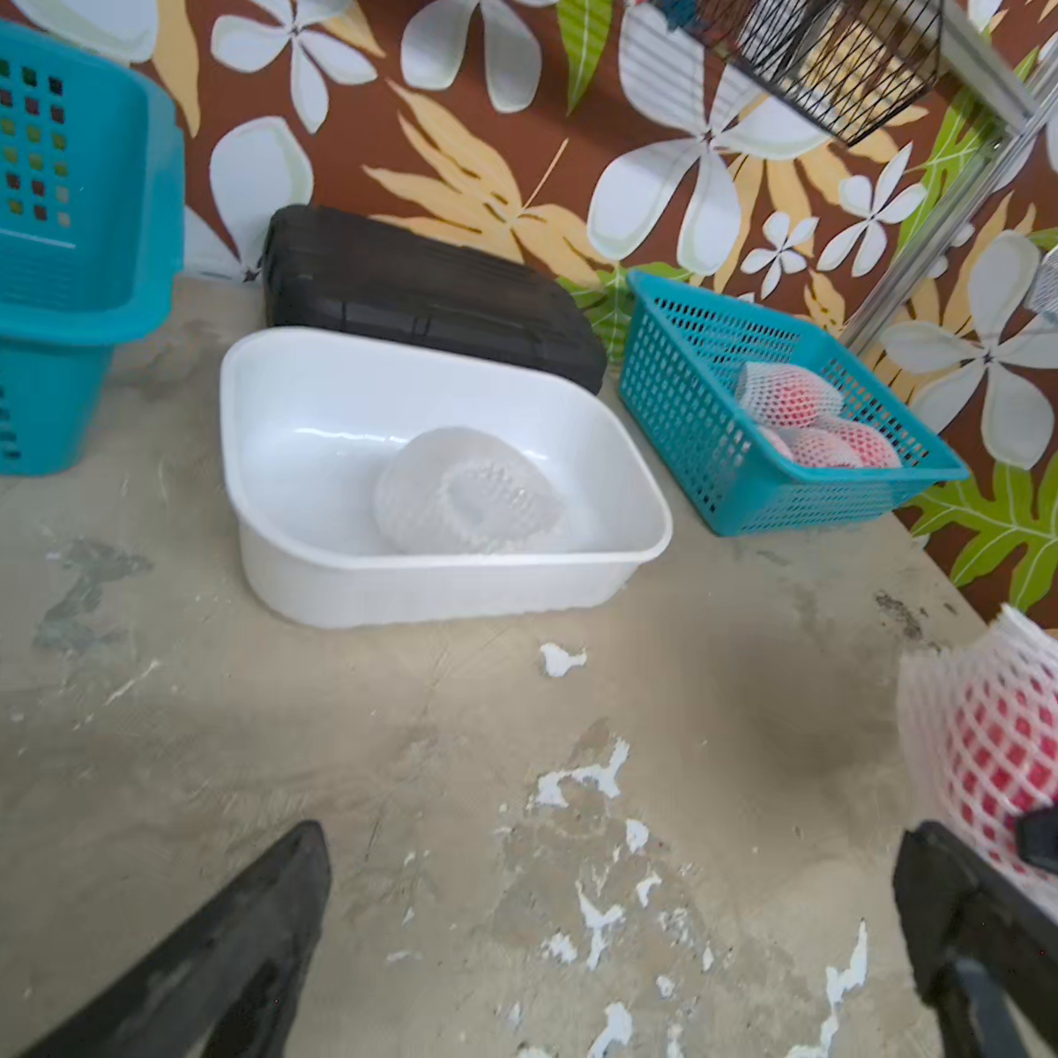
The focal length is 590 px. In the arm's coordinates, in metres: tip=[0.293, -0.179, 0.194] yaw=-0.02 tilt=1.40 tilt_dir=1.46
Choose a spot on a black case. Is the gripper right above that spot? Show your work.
Black case: at (354, 277)
Spot straight below the gripper: below the picture
Offset right in the picture ≈ -0.141 m
Offset up in the picture ≈ 0.353 m
Picture right, in the arm's axes = (cos(yaw), sin(yaw)) = (cos(-0.02), sin(-0.02)) = (1.000, -0.020)
Picture up, in the arm's axes = (-sin(yaw), cos(yaw)) = (0.020, 1.000)
Move = offset right × picture right + offset up × picture up = -0.141 × (1.000, -0.020) + 0.353 × (0.020, 1.000) = (-0.134, 0.356) m
Target = tip + move = (0.293, -0.179) + (-0.134, 0.356) = (0.159, 0.177) m
Length of the move = √((-0.134)² + 0.356²) = 0.380 m
Lined up (within 0.02 m)? 0.380 ≥ 0.02, so no
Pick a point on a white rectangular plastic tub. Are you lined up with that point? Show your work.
White rectangular plastic tub: at (331, 398)
Spot straight below the gripper: below the picture
Offset right in the picture ≈ -0.123 m
Offset up in the picture ≈ 0.284 m
Picture right, in the arm's axes = (cos(yaw), sin(yaw)) = (cos(-0.02), sin(-0.02)) = (1.000, -0.020)
Picture up, in the arm's axes = (-sin(yaw), cos(yaw)) = (0.020, 1.000)
Move = offset right × picture right + offset up × picture up = -0.123 × (1.000, -0.020) + 0.284 × (0.020, 1.000) = (-0.117, 0.286) m
Target = tip + move = (0.293, -0.179) + (-0.117, 0.286) = (0.176, 0.107) m
Length of the move = √((-0.117)² + 0.286²) = 0.309 m
Lined up (within 0.02 m)? 0.309 ≥ 0.02, so no
